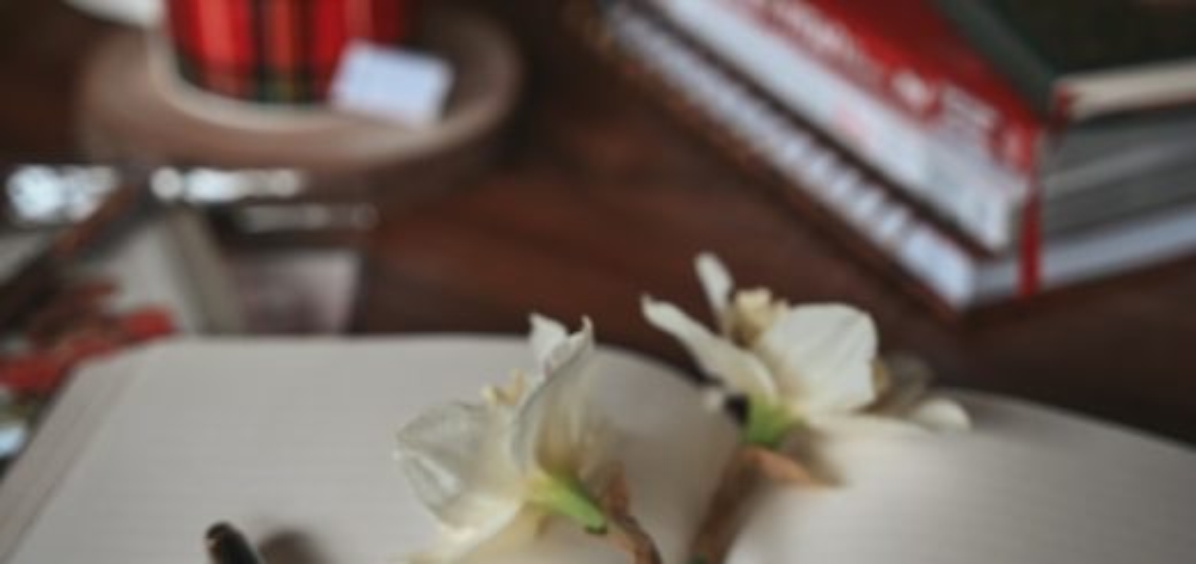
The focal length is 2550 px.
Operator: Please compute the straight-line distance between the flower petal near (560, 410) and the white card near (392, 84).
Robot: About 8.3 inches.
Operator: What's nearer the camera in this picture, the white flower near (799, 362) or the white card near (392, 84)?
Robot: The white flower.
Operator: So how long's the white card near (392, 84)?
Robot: About 1.1 inches.
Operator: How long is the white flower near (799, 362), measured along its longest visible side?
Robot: About 2.6 inches.
